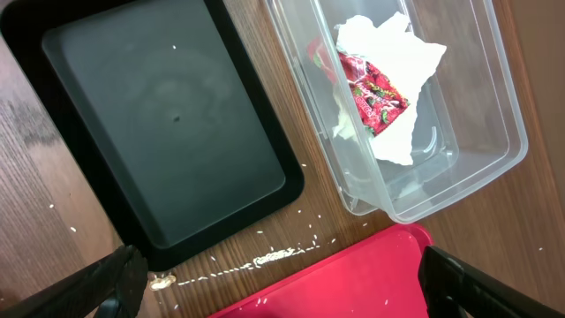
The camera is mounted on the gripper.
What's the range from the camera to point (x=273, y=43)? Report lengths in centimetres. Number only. 33.6
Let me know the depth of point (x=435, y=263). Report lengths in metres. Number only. 0.086
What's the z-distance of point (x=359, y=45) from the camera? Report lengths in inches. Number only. 12.8
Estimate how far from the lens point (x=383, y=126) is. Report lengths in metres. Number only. 0.346
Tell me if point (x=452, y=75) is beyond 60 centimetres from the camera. no
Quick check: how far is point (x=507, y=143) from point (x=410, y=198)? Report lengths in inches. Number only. 4.7
